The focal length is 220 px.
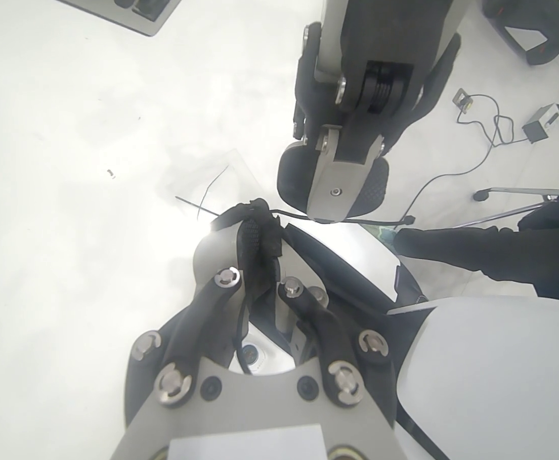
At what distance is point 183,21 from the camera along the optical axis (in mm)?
294

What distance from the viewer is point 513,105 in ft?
5.032

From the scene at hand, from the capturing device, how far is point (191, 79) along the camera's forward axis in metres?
0.292

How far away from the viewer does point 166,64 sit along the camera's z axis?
11.14 inches

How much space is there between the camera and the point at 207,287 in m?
0.090

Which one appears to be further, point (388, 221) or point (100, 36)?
point (388, 221)

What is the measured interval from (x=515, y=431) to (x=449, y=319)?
10.3cm

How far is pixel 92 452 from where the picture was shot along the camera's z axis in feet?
0.747

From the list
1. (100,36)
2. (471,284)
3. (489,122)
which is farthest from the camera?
(489,122)

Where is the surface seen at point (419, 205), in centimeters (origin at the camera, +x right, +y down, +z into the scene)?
(73.6, -12.9, 125.0)

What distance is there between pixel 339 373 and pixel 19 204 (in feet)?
1.126

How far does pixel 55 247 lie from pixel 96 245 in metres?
0.039

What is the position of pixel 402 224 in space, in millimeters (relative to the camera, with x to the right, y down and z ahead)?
(620, -26, 1190)

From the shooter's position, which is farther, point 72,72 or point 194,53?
point 194,53

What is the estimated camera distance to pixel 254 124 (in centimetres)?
31.5

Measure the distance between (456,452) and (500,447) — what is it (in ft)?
0.117

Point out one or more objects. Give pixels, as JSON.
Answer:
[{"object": "zip tie", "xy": [384, 221]}]

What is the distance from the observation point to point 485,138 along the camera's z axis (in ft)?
4.727
